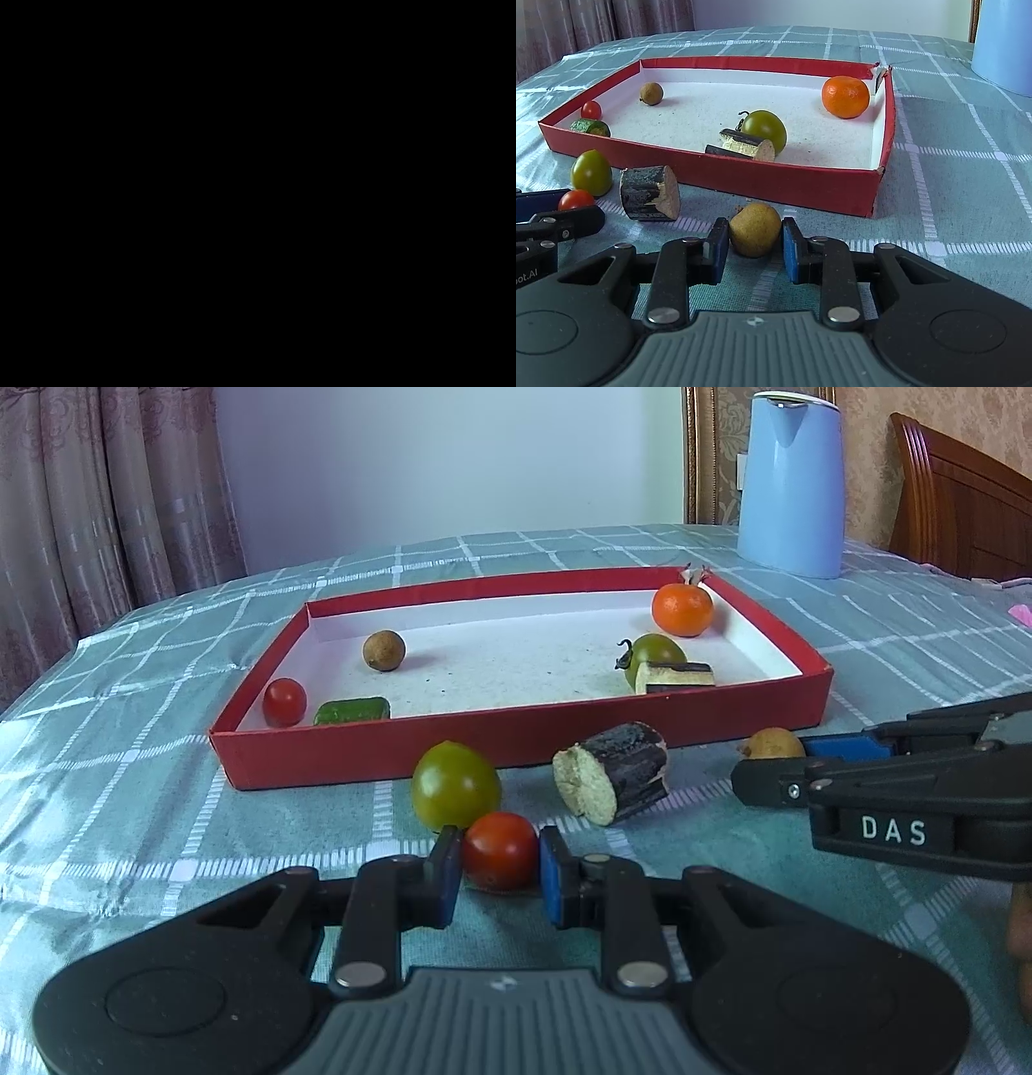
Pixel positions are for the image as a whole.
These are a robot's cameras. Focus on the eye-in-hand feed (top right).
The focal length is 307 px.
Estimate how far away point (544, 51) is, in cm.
86.7
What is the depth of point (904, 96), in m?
0.31
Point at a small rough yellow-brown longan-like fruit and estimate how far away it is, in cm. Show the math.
Location: (754, 234)
Edges: (755, 202), (755, 258)
Size in pixels = 258 - 202 = 56 px
True size ≈ 2.6 cm
Distance = focal length * true size / size in pixels = 307 * 2.6 / 56 = 14.3 cm
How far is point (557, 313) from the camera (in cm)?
4.9
